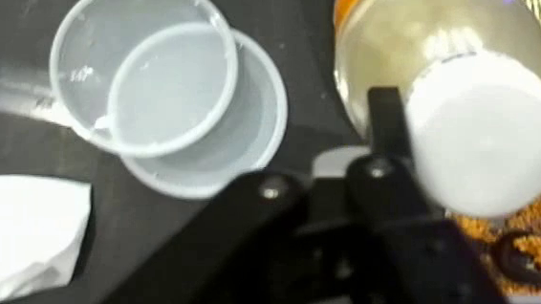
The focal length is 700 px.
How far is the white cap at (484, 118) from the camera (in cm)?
15.4
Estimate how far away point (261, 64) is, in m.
0.484
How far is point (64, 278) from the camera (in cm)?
45.1
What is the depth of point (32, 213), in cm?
44.6
